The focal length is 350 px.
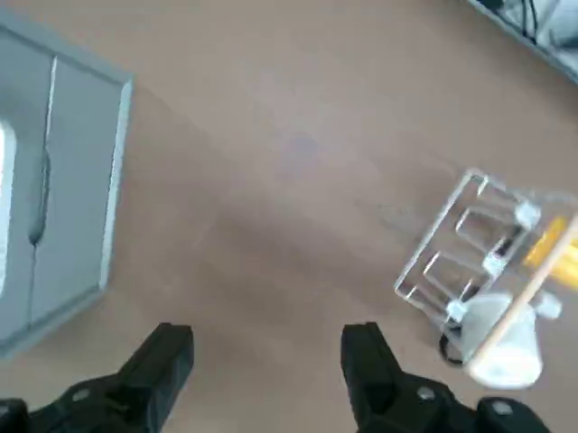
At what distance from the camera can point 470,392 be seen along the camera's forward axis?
601 mm

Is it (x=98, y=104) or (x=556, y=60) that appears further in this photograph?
(x=556, y=60)

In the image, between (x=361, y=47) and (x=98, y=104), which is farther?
(x=361, y=47)

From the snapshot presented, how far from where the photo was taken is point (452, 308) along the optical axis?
0.416 meters

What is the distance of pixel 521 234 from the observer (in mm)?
553

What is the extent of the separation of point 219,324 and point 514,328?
0.432 meters

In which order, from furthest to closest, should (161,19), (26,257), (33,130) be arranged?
(161,19) → (26,257) → (33,130)

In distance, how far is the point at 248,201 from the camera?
55.2 centimetres

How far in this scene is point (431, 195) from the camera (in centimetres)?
54.8

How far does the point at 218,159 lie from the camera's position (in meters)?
0.541

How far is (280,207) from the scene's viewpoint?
553mm

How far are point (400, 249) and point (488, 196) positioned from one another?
159 mm

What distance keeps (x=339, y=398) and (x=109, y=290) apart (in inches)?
17.03

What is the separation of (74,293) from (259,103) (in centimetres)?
39.0

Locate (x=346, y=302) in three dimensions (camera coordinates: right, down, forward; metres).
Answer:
(0.090, 0.136, 0.577)

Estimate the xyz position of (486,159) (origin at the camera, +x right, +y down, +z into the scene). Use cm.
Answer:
(30.2, -9.5, 53.8)

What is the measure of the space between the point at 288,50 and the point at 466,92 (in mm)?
275

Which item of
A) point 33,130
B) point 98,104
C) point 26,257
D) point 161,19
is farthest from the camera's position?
point 161,19

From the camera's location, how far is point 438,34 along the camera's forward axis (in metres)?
0.510

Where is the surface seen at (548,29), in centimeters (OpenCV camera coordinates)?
(37.3, -27.8, 50.4)

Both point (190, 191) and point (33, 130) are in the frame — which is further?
point (190, 191)

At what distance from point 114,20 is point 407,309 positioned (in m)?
0.639

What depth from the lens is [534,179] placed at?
54.2 centimetres
